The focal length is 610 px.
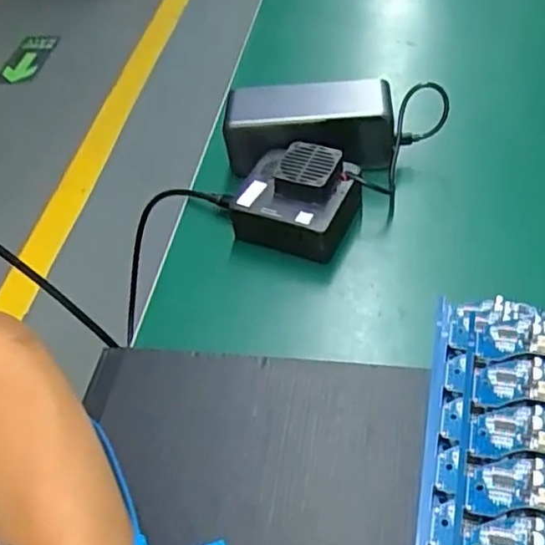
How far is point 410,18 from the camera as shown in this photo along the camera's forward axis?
2.070 ft

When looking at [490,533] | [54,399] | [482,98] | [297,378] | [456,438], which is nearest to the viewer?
[490,533]

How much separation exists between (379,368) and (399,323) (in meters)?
0.041

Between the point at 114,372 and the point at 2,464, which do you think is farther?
the point at 114,372

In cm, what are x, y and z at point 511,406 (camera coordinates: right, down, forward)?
(11.5, 6.4, 28.7)

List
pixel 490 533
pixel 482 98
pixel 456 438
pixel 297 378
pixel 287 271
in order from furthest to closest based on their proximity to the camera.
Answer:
pixel 482 98 > pixel 287 271 > pixel 297 378 > pixel 456 438 > pixel 490 533

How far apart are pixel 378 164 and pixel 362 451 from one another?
0.794ft

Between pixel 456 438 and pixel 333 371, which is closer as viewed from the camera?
pixel 456 438

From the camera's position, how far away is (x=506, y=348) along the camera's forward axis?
0.307 metres

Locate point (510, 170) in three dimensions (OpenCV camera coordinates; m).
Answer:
(0.190, -0.082, 0.480)

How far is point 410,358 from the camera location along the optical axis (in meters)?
0.370

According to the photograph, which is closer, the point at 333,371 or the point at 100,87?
the point at 333,371

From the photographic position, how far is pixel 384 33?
0.633 meters

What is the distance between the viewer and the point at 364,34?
65.7 cm

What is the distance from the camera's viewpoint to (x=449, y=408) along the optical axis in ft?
1.006

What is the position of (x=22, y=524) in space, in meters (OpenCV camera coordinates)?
(-0.112, 0.113, 0.283)

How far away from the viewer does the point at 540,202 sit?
0.475m

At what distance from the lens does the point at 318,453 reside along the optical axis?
34.2cm

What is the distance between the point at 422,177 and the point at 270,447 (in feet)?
0.860

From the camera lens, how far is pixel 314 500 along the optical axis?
1.060 ft

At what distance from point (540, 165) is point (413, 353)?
21.2 cm

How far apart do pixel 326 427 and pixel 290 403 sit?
0.084ft
